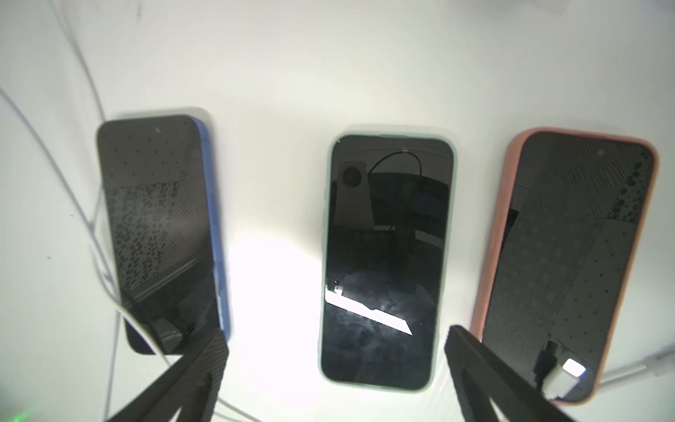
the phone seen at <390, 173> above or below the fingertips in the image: above
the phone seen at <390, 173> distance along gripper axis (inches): 2.8
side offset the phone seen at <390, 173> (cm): right 3.2
